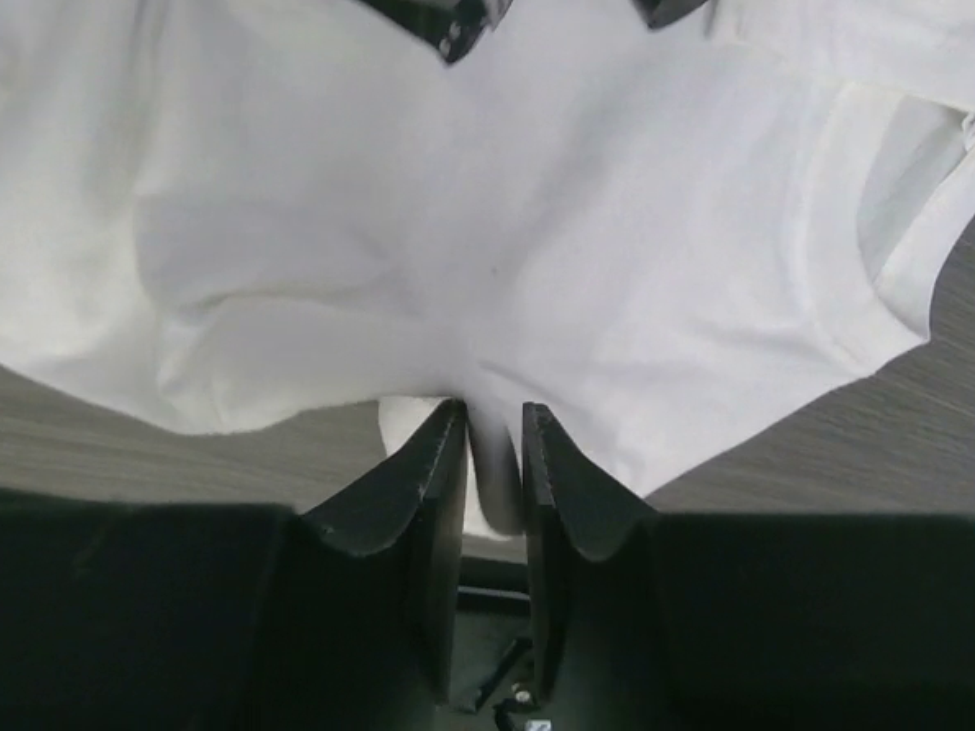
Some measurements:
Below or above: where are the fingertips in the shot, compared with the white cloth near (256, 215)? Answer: The fingertips appear below the white cloth near (256, 215) in the shot.
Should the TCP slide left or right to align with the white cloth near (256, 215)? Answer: Left, as far as I can tell.
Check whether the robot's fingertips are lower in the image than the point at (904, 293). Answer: Yes.
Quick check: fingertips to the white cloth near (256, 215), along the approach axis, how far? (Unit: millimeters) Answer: 60 mm along the approach axis.
